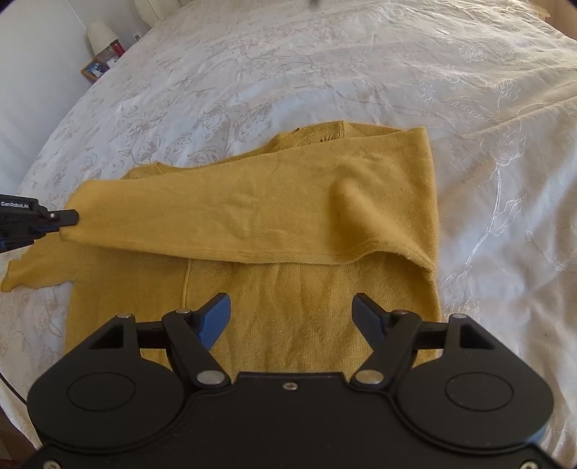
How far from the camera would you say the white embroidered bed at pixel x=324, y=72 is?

It's 320 mm away.

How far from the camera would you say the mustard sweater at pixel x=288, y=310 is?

It's 182 mm away.

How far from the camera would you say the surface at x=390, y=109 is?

It's 256 mm away.

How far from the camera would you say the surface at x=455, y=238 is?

It's 176 mm away.

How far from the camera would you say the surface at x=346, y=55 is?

It's 336 mm away.

